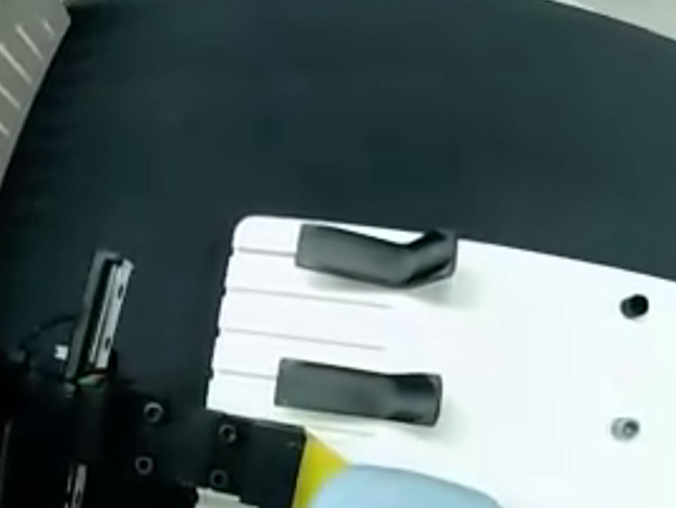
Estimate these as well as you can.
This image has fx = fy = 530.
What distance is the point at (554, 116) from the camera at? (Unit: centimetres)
It's roughly 28.1cm from the lens.
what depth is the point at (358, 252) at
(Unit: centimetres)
23.0cm or so.
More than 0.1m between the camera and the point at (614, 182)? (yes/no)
yes
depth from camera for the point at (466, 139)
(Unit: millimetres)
Approximately 279mm.
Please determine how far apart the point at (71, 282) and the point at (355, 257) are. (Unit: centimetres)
Close to 16.2cm.
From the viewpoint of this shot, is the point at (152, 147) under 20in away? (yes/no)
yes
